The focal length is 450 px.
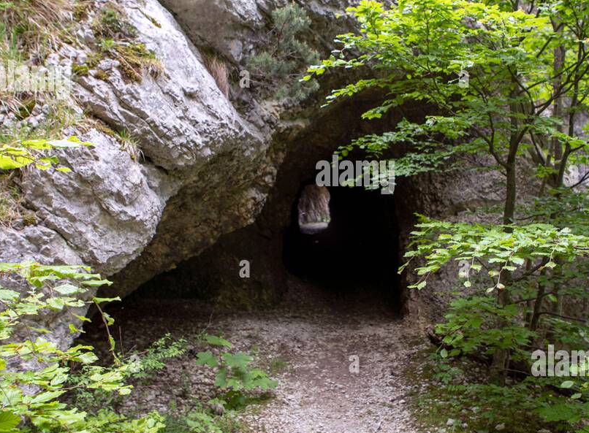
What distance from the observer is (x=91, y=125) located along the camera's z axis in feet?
15.7

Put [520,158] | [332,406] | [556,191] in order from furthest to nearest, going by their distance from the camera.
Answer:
[520,158] → [332,406] → [556,191]

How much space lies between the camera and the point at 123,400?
226 inches

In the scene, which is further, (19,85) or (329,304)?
(329,304)

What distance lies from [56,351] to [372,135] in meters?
4.15

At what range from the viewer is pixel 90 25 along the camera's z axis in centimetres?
516

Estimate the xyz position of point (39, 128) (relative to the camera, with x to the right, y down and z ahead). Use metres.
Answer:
(-2.25, -0.79, 4.36)

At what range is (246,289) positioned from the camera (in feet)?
33.2

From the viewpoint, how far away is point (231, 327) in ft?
27.8

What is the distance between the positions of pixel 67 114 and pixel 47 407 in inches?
124

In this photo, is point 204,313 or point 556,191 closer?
point 556,191

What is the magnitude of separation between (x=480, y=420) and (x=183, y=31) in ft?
20.7

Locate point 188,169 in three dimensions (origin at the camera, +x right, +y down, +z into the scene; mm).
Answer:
(-1263, -575, 5694)

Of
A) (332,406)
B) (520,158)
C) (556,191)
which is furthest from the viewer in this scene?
(520,158)

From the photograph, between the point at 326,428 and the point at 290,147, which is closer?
the point at 326,428

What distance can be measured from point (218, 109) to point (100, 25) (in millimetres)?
1540

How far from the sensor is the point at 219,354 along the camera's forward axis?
7.24 metres

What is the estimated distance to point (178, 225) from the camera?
23.6ft

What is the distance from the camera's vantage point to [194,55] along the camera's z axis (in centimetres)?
606

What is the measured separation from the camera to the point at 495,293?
6074 millimetres

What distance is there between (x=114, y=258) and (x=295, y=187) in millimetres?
8263

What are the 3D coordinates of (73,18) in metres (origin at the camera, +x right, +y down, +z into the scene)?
(-2.32, -2.12, 5.11)

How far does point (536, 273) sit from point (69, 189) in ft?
20.2
